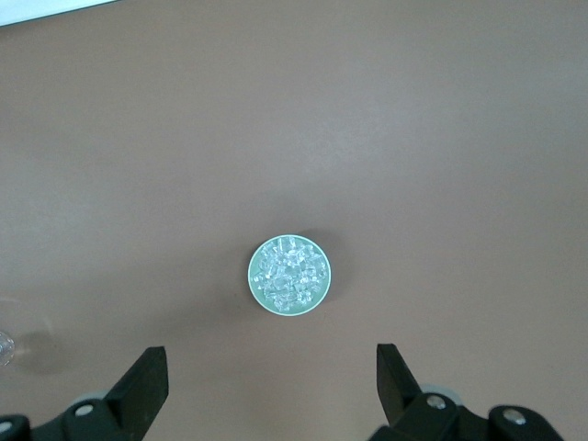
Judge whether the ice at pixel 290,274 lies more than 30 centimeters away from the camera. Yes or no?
Yes
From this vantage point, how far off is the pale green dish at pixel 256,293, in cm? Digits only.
58.2
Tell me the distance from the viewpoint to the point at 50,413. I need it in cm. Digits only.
65.7
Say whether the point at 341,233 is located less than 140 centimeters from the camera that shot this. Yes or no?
Yes
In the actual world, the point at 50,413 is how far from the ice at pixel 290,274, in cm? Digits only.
53.0
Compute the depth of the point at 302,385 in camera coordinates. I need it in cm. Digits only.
65.0
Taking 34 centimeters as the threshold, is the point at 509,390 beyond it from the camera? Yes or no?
Yes
